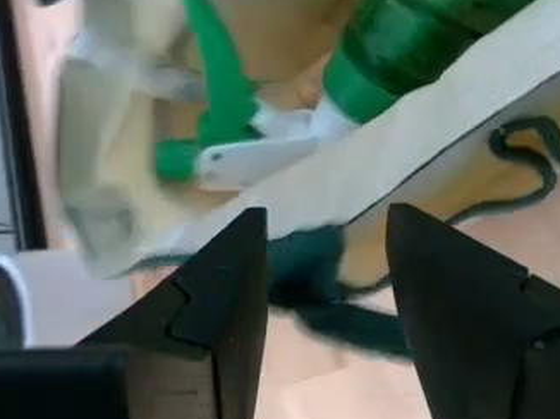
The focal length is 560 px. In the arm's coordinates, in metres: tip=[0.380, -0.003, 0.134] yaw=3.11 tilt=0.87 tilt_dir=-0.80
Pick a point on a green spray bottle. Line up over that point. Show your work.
Green spray bottle: at (438, 2)
Going straight down, the gripper lands at: (364, 226)
Gap right in the picture ≈ 0.010 m
Gap up in the picture ≈ 0.056 m
Picture right, in the arm's axes = (cos(yaw), sin(yaw)) = (cos(3.11), sin(3.11)) = (-1.000, 0.032)
Picture up, in the arm's axes = (-sin(yaw), cos(yaw)) = (-0.032, -1.000)
Move = gap right × picture right + gap up × picture up = 0.010 × (-1.000, 0.032) + 0.056 × (-0.032, -1.000) = (-0.012, -0.056) m
New position = tip + move = (0.380, -0.003) + (-0.012, -0.056) = (0.368, -0.059) m
Length of the move = √((-0.012)² + (-0.056)²) = 0.057 m
Lined up already (within 0.02 m)? 0.057 ≥ 0.02, so no
